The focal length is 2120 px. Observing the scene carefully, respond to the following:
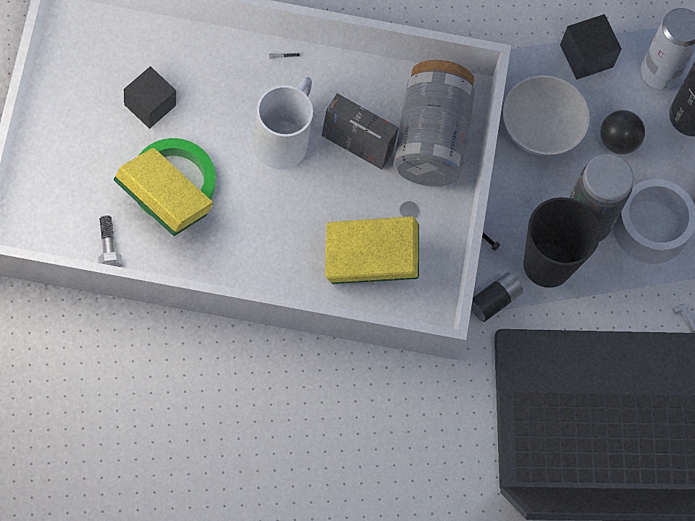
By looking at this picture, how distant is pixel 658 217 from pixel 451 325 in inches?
12.16

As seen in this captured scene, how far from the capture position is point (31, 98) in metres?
2.665

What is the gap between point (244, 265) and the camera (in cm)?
260.8

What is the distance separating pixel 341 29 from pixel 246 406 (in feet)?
1.638

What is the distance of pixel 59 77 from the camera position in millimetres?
2678

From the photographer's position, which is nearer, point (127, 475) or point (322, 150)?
point (127, 475)

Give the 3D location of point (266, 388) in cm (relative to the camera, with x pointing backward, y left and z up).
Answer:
(-255.7, 9.7, -15.5)

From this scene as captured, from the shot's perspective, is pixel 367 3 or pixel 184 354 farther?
pixel 367 3

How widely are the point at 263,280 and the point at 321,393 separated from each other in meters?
0.160

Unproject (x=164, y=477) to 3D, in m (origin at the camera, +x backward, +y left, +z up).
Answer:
(-2.507, 0.216, -0.257)

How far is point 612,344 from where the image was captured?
2.603 m

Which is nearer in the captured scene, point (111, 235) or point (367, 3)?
point (111, 235)

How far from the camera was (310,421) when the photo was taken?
8.356 ft

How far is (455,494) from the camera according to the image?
2529 millimetres

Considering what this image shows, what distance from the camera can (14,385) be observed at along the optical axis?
253.2 centimetres

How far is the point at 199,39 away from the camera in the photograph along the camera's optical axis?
8.906 ft

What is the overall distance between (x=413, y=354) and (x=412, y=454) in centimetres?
12.7
